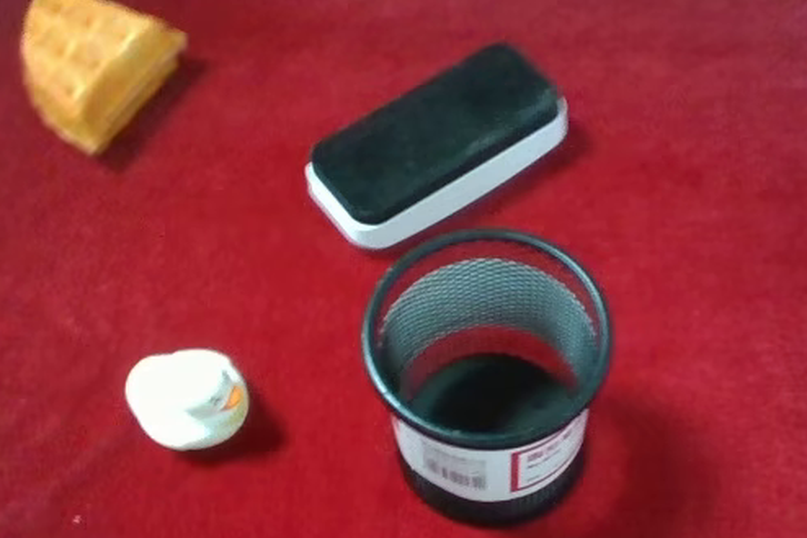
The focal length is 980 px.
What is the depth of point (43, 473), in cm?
43.7
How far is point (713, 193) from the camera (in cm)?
48.8
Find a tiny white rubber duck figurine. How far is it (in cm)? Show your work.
Position in the image: (185, 396)
Endpoints: (133, 410), (246, 389)
Size in pixels = sqrt((246 - 133)^2 + (410 - 389)^2) = 115 px
Real size ≈ 4.9 cm
Distance = focal length * real size / size in pixels = 980 * 4.9 / 115 = 41.8 cm
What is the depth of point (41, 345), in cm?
46.7
